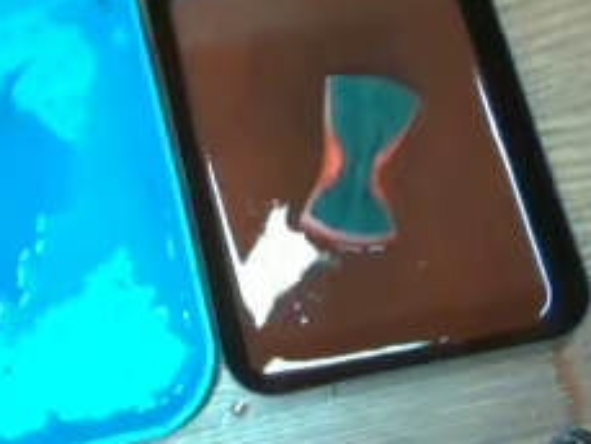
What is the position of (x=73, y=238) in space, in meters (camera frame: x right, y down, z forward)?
(-0.136, 0.011, 0.503)

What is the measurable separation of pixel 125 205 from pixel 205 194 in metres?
0.050

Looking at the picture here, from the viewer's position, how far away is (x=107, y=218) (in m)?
0.504

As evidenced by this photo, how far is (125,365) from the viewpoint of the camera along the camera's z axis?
489 millimetres

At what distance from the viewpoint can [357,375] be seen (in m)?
0.482

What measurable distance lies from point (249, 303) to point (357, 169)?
0.327 ft

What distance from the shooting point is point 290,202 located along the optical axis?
19.67 inches

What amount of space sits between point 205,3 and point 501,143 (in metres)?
0.195

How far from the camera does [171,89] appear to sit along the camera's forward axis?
1.681 feet

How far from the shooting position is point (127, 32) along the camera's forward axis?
1.712 feet

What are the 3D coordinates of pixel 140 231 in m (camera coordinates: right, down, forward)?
(-0.094, 0.005, 0.502)

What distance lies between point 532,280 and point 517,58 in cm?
12.6

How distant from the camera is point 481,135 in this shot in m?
0.499

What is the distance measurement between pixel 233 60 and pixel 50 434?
0.821 feet

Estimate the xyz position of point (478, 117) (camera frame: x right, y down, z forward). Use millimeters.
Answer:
(101, -60, 500)

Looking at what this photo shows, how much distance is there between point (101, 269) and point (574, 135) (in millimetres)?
279

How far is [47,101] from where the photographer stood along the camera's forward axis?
0.518 m

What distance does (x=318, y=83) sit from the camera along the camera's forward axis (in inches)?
20.05
